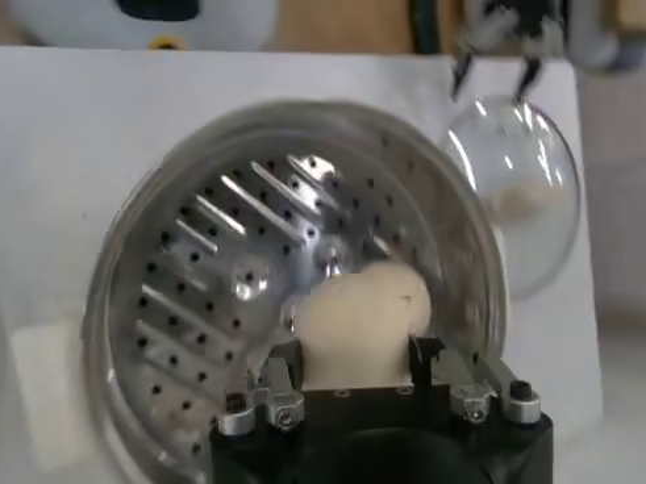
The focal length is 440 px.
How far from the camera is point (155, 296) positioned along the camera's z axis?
31.1 cm

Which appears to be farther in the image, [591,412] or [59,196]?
[591,412]

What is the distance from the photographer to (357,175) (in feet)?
1.214

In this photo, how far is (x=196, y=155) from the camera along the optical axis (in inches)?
11.52

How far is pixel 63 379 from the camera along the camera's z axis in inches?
16.61

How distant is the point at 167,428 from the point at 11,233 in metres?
0.239

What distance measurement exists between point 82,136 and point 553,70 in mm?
645

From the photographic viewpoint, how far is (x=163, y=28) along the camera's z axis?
35.33 inches

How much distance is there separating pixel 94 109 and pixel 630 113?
150.2 cm

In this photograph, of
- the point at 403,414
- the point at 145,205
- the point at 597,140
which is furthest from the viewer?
the point at 597,140

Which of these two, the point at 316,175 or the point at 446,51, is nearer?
the point at 316,175

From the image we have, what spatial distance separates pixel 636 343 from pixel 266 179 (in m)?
1.063

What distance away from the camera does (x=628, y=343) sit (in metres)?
0.998

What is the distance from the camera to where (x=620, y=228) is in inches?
35.45

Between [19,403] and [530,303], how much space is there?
0.657 meters

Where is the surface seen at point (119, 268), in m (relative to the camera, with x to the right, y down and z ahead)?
(-0.129, 0.017, 0.278)

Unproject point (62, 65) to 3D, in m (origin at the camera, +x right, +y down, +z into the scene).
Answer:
(-0.241, -0.163, 0.407)

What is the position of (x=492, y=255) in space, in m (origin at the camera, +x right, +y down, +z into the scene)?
(0.140, 0.011, 0.352)

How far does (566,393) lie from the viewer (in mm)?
701

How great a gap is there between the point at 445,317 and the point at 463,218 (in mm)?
102

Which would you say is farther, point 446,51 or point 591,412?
point 446,51

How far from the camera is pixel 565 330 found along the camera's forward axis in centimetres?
69.1

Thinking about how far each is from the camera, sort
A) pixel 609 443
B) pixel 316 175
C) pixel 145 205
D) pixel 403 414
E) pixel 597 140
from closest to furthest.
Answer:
pixel 403 414 < pixel 145 205 < pixel 316 175 < pixel 609 443 < pixel 597 140
